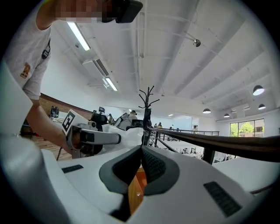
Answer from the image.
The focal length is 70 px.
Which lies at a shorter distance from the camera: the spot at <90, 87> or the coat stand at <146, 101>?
In the comparison between the spot at <90, 87> and the coat stand at <146, 101>, the closer to the camera is the coat stand at <146, 101>.
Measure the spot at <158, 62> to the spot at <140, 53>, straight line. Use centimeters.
The spot at <140, 53> lies at a distance from the spot at <158, 62> of about 102.5 cm.
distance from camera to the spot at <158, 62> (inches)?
Relative to the camera, the spot at <158, 62> sits at a depth of 110.5 in.
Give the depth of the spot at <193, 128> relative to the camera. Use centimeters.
The spot at <193, 128> sits 557.1 cm from the camera.
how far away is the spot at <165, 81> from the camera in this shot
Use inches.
The distance between the lens and the spot at <165, 81> is 161.4 in.
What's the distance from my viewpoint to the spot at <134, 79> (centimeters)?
The spot at <134, 79> appears at a camera distance of 405.6 cm.
